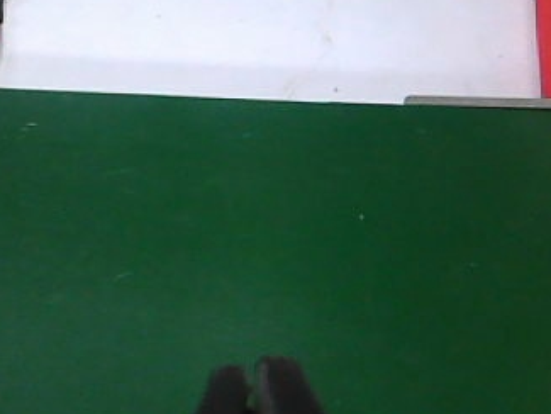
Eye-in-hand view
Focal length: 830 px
Compute the depth of point <211, 352> in camera coordinates. Answer: approx. 11.7 inches
What depth does the camera see point <139, 165> at? Answer: approx. 13.1 inches
Is point <283, 56> in front of point <336, 263>, as seen from the camera? Return a boolean. Answer: false
I want to know how far point <406, 333> is from the camera. Answer: approx. 11.8 inches
Distance, point <211, 352> to point <331, 253>? Answer: approx. 2.3 inches
How far away from the viewer does point <331, 253> sit? Answer: approx. 12.3 inches
